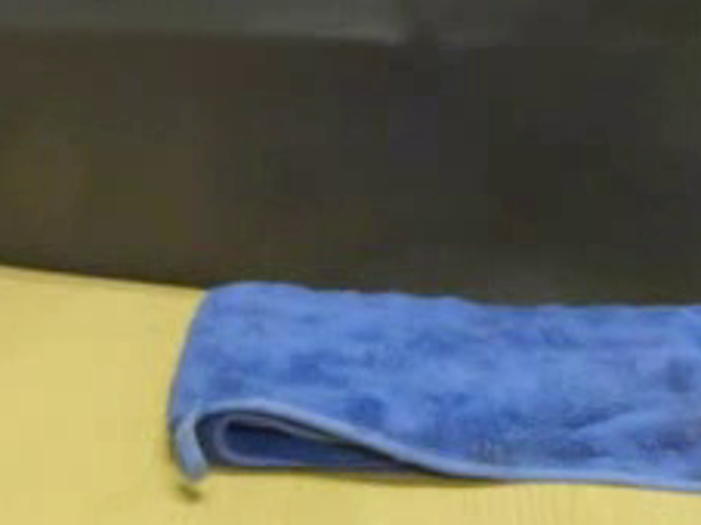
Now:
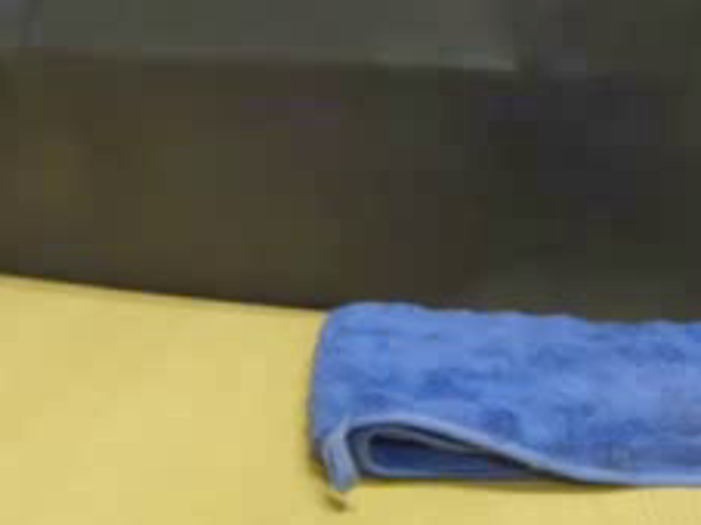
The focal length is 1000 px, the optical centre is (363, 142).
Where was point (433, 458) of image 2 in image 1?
[292, 447]
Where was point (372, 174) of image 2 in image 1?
[256, 149]
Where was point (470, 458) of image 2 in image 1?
[332, 448]
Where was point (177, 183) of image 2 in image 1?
[60, 159]
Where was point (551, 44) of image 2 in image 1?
[441, 16]
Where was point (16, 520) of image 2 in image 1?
out of view
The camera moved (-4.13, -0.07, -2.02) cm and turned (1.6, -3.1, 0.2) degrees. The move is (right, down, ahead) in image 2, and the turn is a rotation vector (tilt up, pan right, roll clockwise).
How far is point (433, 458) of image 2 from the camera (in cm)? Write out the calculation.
Match in image 1: (292, 447)
Lens distortion: too large to triangulate
Depth by eye ~ 46.2 cm
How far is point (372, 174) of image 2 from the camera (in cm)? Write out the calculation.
Match in image 1: (256, 149)
Lens distortion: small
Corrected for the turn = (256, 149) rotated by (-1.6, 3.1, -0.2) degrees = (310, 177)
Parallax in x = 310 - 372 = -62 px
Pixels from centre = 310 - 363 = -53 px
Depth = (focal length * move right - pixels from centre * move ahead) / parallax = (1000 * (-4.13) - (-53) * (-2.02)) / (-62) = (-4130 - 107.06) / (-62) = -4237.06 / (-62) = 68.3 cm
